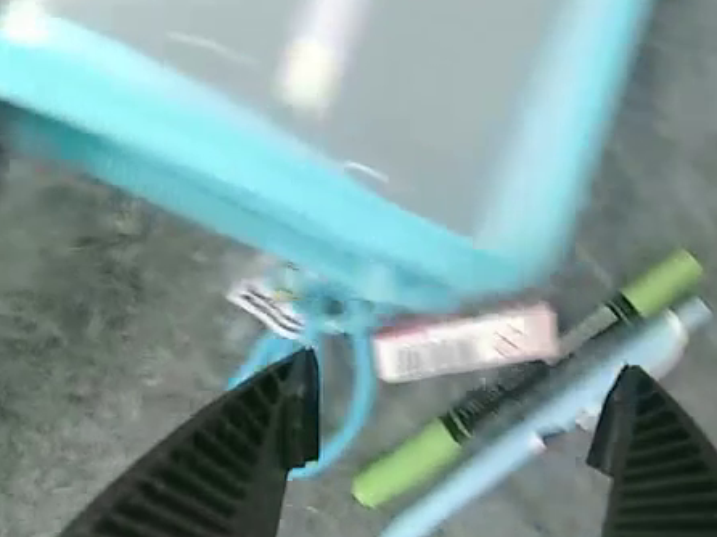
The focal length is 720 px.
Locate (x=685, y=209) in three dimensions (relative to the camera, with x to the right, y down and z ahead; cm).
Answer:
(11.0, -2.0, 24.1)

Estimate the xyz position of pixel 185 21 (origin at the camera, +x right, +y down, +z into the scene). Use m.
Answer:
(-0.038, -0.054, 0.160)

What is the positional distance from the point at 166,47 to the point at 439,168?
6.8cm

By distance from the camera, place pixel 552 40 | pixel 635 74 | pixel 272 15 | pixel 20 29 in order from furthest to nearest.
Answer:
pixel 635 74
pixel 552 40
pixel 272 15
pixel 20 29

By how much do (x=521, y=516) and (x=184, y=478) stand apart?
0.197 m

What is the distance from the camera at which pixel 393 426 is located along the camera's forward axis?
258 mm

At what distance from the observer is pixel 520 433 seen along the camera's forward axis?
255 mm

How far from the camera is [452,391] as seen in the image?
0.255 m

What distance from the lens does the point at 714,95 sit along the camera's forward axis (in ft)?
0.767

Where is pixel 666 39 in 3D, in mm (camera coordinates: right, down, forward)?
(99, -74, 230)

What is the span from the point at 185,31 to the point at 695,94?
16.5 cm

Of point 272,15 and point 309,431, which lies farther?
point 272,15

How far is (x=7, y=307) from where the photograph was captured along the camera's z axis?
0.818 feet

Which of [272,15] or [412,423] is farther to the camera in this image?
[412,423]

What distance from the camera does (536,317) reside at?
0.778 feet

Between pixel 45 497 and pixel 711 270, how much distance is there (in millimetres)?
247

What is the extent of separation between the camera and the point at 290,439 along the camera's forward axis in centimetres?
11.6

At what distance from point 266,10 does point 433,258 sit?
0.225 ft

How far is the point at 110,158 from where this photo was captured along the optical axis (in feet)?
0.528

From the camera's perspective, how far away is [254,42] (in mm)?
165

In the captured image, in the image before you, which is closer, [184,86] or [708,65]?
[184,86]

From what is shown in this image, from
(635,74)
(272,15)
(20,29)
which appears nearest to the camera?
(20,29)

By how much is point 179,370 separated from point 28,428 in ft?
0.188
